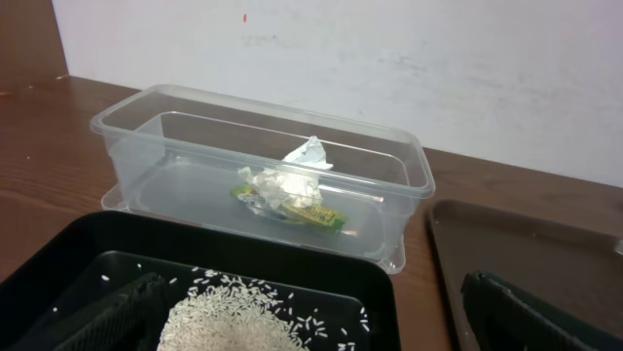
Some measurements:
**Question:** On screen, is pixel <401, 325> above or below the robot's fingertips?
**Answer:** below

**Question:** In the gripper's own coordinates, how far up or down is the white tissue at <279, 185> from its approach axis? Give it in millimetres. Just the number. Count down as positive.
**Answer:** 60

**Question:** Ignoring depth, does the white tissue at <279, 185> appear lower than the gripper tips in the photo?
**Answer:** no

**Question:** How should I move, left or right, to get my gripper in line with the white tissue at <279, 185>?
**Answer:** left

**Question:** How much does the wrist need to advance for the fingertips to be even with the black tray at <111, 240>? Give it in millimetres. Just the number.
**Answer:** 157

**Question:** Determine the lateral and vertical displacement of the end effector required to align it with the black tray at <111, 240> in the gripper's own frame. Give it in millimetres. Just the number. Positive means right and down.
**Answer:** -182, 104

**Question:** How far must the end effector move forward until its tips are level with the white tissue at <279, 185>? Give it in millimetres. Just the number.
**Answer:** 180

